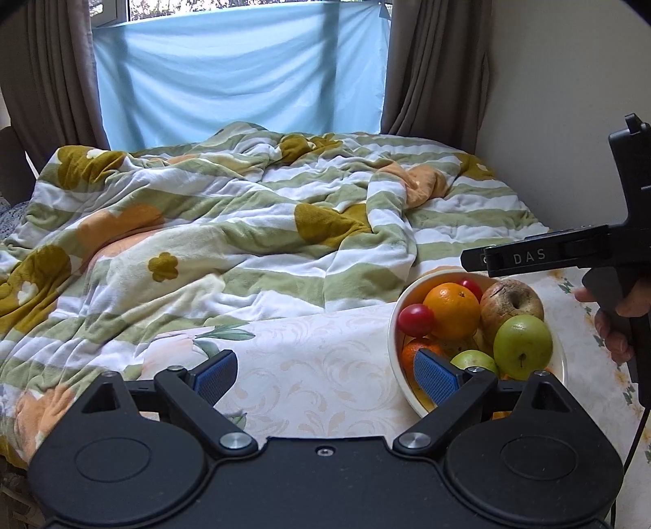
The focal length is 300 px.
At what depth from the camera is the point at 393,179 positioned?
77.3cm

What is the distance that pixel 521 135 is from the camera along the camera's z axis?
2.953ft

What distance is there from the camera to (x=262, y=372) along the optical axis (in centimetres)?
26.3

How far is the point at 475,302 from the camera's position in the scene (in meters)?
0.264

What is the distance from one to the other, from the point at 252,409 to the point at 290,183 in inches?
28.66

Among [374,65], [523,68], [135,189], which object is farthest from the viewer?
[374,65]

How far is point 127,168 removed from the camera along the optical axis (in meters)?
0.657

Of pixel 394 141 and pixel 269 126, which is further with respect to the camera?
pixel 269 126

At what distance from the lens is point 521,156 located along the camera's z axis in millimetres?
935

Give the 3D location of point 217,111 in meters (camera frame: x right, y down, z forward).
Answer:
(-0.477, -0.764, 1.124)

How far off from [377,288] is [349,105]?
3.686 feet

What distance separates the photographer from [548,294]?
340 millimetres

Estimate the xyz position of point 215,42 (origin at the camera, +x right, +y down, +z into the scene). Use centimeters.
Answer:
(-45.7, -100.0, 89.3)

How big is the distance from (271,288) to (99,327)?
35.9cm

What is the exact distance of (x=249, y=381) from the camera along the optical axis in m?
0.256

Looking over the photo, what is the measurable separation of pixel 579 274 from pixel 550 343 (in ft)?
0.972

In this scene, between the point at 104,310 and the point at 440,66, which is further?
the point at 440,66

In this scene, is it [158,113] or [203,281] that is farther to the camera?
[158,113]

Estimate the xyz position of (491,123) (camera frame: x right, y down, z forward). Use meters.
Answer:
(0.723, -0.701, 1.045)

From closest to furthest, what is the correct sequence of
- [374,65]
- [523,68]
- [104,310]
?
[104,310]
[523,68]
[374,65]

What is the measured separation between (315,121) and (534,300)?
4.291 ft

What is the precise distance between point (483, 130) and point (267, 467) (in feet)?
4.832

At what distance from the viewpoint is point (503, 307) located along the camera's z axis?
24.7 centimetres
